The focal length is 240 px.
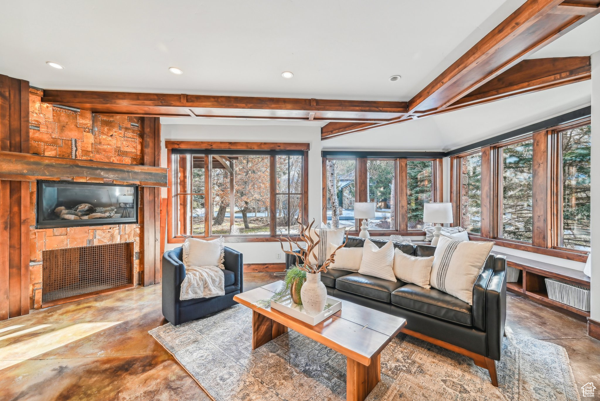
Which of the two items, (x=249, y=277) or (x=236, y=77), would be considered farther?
(x=249, y=277)

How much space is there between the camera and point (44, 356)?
83.1 inches

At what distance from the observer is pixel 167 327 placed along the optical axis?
2.54 m

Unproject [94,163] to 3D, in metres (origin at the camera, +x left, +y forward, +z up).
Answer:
(2.73, 3.26, 0.50)

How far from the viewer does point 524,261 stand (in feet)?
11.1

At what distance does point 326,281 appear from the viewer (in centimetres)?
295

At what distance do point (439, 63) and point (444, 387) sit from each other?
2767mm

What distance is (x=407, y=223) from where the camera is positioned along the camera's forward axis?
17.3 ft

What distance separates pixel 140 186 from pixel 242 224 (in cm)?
177

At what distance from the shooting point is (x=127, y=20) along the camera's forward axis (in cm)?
181

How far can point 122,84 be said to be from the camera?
9.14 ft

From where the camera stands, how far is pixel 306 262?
1.90 m

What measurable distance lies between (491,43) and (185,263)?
3.71 metres

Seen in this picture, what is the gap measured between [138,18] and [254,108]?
59.7 inches

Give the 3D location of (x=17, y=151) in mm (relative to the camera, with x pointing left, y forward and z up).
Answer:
(3253, 2814, 559)

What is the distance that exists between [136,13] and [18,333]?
324cm

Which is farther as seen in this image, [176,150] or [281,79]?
[176,150]

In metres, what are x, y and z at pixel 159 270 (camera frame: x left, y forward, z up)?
(2.31, 4.01, -1.14)

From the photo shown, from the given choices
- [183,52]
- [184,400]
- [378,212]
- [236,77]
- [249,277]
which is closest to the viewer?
[184,400]

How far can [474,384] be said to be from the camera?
176 centimetres

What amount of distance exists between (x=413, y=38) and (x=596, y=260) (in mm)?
2698

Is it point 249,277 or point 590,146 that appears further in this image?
point 249,277

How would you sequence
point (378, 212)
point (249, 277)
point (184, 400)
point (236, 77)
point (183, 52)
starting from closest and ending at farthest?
point (184, 400) → point (183, 52) → point (236, 77) → point (249, 277) → point (378, 212)
